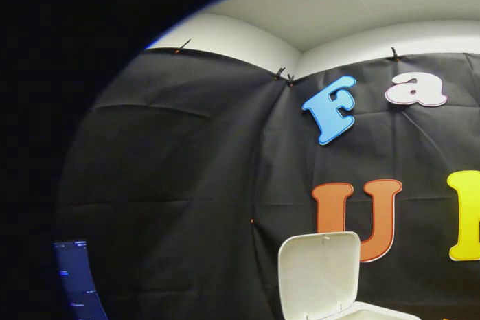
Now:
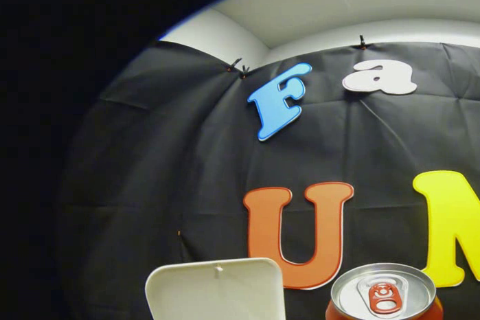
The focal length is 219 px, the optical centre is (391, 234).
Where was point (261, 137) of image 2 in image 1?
[321, 142]
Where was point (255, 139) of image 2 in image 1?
[316, 143]
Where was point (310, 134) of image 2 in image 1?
[363, 140]
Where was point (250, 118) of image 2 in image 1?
[308, 124]
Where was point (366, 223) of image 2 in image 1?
[412, 211]
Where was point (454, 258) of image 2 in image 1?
[479, 238]
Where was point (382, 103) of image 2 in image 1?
[420, 114]
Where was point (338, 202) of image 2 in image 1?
[390, 195]
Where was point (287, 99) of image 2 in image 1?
[339, 109]
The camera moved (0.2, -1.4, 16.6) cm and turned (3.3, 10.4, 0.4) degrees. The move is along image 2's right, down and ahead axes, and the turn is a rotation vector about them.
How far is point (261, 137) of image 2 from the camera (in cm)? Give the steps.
Same point in image 1: (321, 142)
Lens distortion: too large to triangulate
Depth by eye: about 51.9 cm
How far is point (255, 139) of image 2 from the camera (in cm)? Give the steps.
Same point in image 1: (316, 143)
Lens distortion: too large to triangulate
Depth by eye: about 51.8 cm
